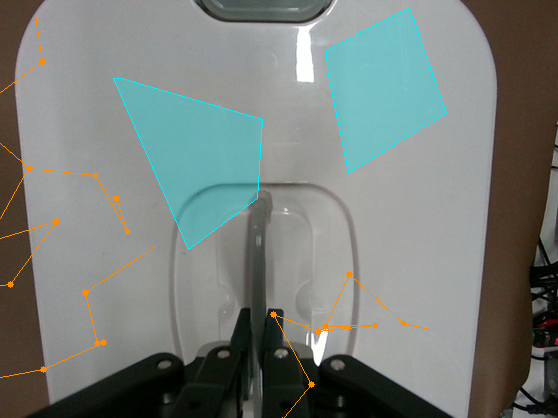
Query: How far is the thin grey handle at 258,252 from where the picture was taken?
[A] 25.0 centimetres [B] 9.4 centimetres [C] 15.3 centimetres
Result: C
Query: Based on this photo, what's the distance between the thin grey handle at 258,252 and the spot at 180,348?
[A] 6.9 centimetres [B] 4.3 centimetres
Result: A
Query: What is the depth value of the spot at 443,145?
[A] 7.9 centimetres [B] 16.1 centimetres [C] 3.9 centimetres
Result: B
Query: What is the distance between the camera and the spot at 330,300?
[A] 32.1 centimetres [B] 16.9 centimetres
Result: B
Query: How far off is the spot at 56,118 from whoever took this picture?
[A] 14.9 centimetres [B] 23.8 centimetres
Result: A
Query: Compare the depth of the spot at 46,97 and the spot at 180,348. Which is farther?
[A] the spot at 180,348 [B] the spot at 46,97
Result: A
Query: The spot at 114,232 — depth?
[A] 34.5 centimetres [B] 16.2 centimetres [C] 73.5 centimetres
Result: B
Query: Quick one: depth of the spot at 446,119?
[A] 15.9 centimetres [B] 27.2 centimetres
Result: A
